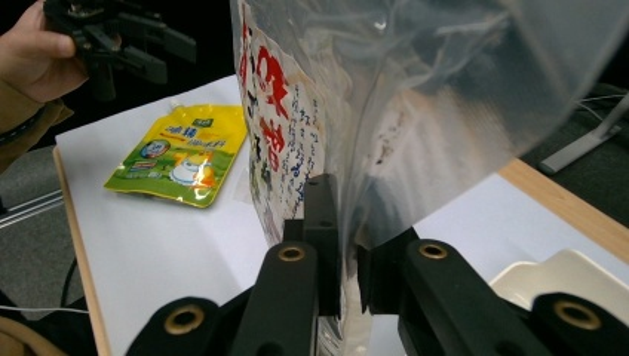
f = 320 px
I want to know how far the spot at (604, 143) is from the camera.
147.5 centimetres

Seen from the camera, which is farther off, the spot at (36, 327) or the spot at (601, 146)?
the spot at (601, 146)

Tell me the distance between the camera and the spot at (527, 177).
47.0 centimetres

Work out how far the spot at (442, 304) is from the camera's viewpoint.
5.5 centimetres

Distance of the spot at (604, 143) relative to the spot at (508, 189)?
150.3 centimetres

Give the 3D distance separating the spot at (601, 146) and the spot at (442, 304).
192.2 centimetres

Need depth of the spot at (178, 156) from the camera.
45.2 centimetres

